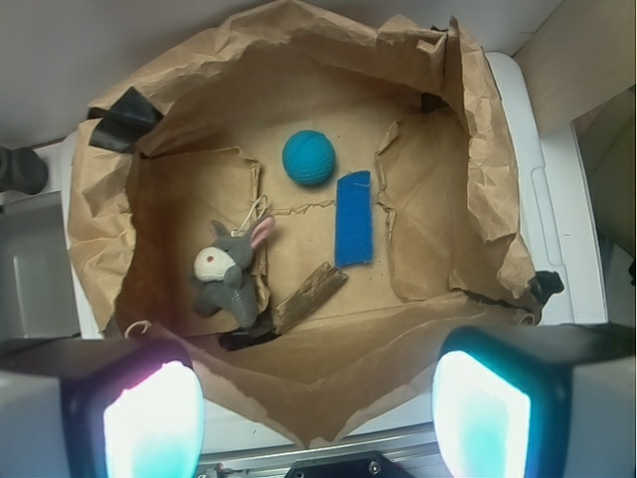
Prompt: Quick check: the ball wider than 0.017 metres?
Response: yes

Prompt: How far do you reckon the ball seen at (309, 151) is from the bunny seen at (222, 263) in metres? Roughly is fine.
Response: 0.10

